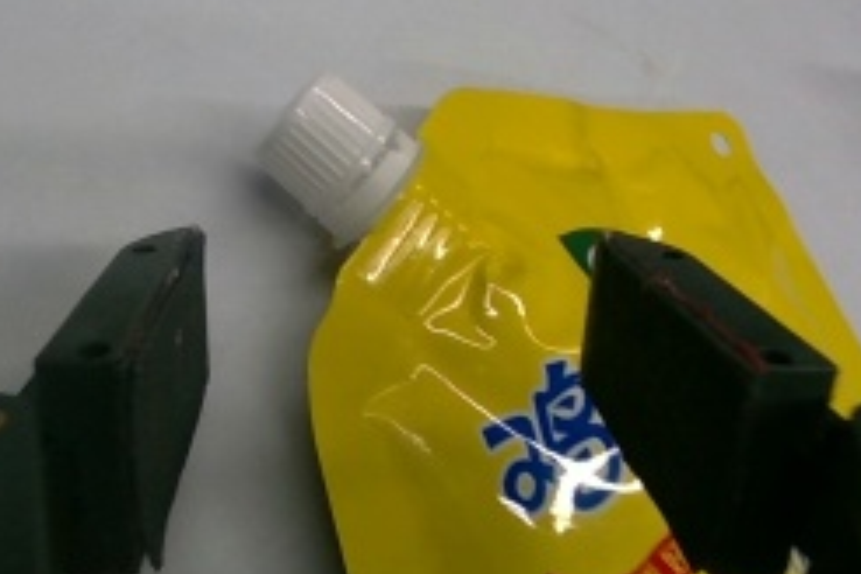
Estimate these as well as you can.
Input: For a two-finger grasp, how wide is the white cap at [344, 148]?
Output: Something like 2.2cm.
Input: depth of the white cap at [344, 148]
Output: 12.1cm from the camera.
